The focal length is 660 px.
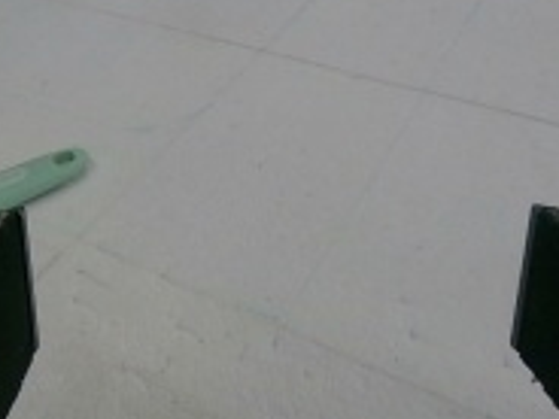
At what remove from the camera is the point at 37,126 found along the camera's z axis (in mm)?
259

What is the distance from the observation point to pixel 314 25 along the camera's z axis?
307 mm

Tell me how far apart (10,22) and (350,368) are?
0.816ft

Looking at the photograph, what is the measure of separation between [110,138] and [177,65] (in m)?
0.055

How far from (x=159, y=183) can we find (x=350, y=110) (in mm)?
81

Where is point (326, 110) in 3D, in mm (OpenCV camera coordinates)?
(17, -38, 261)

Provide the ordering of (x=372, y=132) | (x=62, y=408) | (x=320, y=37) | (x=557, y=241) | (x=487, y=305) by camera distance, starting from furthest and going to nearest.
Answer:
(x=320, y=37) → (x=372, y=132) → (x=487, y=305) → (x=62, y=408) → (x=557, y=241)

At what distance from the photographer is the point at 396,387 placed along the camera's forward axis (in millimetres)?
175

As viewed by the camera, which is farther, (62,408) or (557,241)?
(62,408)

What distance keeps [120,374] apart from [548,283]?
0.118 m

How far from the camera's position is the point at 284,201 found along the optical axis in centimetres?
22.5

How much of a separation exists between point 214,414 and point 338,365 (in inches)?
1.41

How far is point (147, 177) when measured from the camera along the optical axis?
9.24 inches

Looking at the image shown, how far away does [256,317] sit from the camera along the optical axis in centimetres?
19.1

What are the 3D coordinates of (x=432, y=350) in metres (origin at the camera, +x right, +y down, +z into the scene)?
(0.041, 0.038, 0.183)

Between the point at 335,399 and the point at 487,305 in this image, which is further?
the point at 487,305

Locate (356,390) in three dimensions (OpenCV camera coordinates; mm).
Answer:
(20, 47, 174)

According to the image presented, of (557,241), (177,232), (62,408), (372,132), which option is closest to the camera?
(557,241)

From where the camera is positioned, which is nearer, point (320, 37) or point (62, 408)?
point (62, 408)

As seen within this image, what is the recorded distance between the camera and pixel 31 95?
10.79 inches

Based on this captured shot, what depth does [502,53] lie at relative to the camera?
0.940ft

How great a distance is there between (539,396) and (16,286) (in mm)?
135

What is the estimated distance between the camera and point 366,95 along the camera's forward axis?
0.268 meters
